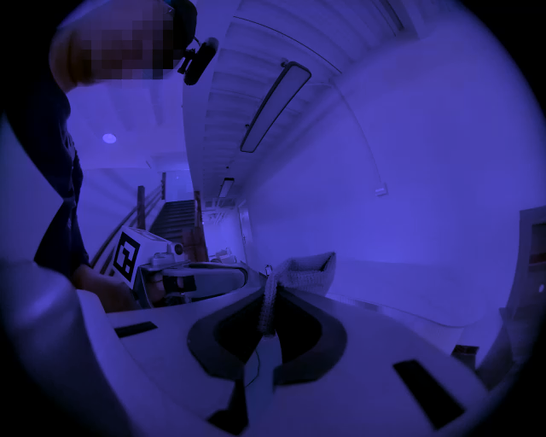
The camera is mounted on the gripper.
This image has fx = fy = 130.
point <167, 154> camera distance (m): 3.09
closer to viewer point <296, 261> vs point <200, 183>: point <296, 261>
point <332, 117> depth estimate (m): 1.05
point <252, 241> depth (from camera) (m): 3.54
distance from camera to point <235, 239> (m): 4.91
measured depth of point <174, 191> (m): 4.09
